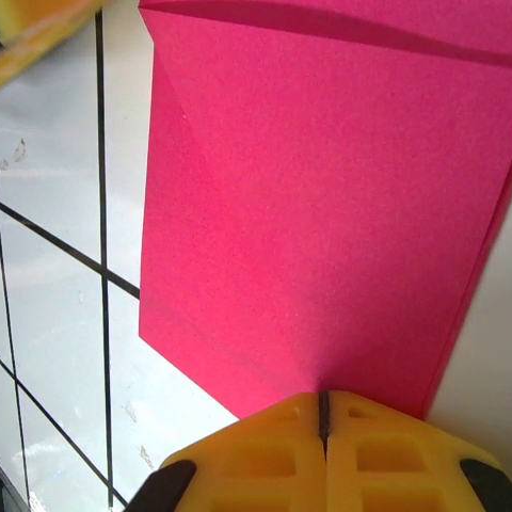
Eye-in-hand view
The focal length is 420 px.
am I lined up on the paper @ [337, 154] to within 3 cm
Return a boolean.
False
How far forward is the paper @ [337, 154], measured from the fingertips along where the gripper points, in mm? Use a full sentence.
The along-axis distance from the fingertips to the paper @ [337, 154] works out to 12 mm.
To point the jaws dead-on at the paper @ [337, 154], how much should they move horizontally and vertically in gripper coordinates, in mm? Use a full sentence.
The in-plane displacement from the gripper axis to the paper @ [337, 154] amounts to 2 mm right and 55 mm up.
